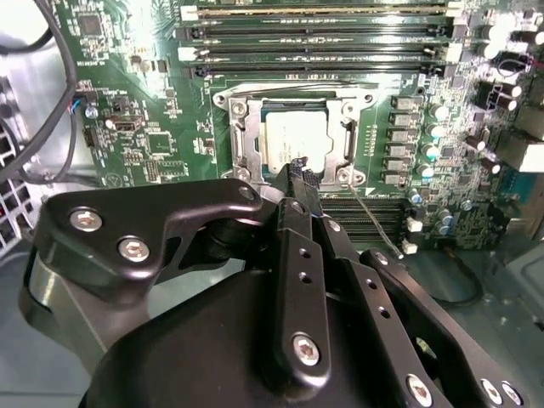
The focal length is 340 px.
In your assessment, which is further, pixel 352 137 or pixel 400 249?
pixel 400 249

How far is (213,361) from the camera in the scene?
0.062 meters

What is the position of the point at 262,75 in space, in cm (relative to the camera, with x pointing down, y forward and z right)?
(-7.8, 20.7, -0.5)

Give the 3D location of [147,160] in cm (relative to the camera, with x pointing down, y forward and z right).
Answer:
(-2.9, 23.9, -8.8)

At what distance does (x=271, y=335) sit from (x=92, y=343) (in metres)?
0.034

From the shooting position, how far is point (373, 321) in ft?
0.266

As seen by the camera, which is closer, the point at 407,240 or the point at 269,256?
the point at 269,256

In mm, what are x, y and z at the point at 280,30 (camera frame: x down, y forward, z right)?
(-99, 194, 6)

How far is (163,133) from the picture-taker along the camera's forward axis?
0.751 ft

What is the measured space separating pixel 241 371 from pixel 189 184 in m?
0.059

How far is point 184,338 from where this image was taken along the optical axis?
0.210 ft

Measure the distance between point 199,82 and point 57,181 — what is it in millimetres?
145

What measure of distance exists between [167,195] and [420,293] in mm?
86

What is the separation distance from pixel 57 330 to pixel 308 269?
61 millimetres

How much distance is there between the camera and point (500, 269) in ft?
0.719

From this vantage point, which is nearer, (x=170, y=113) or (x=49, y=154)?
(x=170, y=113)

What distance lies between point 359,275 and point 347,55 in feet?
0.492

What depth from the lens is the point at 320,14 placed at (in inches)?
7.47

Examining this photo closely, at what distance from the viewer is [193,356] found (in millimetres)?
61

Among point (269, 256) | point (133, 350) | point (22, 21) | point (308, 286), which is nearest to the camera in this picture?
point (133, 350)

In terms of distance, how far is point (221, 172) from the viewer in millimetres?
242

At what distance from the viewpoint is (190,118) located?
0.223 m

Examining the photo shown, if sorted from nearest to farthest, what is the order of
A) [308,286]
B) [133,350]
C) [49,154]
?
1. [133,350]
2. [308,286]
3. [49,154]
